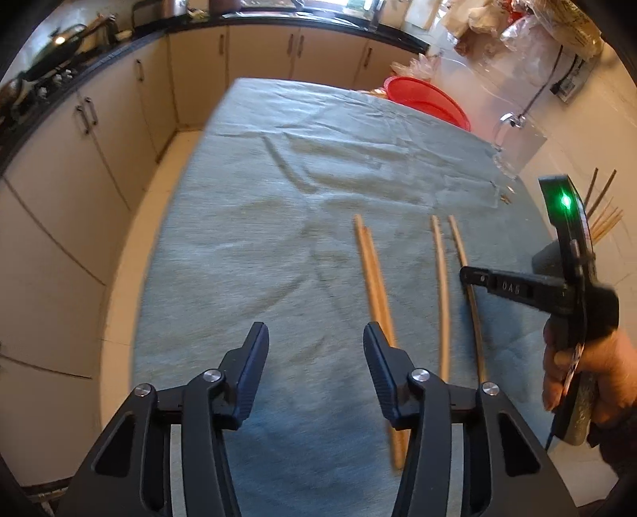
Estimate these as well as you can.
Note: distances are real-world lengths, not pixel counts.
The estimated distance from point (202, 270) to point (329, 412) is 15.0 cm.
Depth-wise, point (473, 151) exceeds point (329, 412) by 26.0 cm.
From the camera's viewpoint, the closer of point (401, 155) and point (511, 315) is point (511, 315).
The 3D distance between point (186, 275) and point (401, 155) comes to 32.5 cm.
The image puts point (227, 418) at a depth of 6.3 cm.
